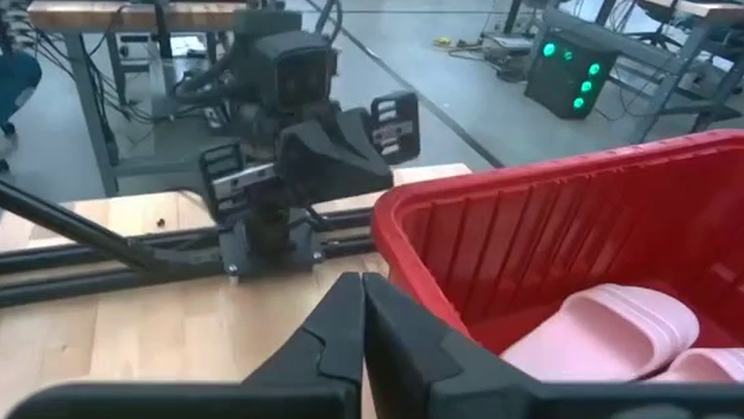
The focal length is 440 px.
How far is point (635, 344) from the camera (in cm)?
42.7
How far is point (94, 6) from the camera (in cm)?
154.3
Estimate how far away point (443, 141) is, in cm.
277.6
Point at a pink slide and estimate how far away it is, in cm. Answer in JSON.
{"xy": [609, 331], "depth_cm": 44.6}
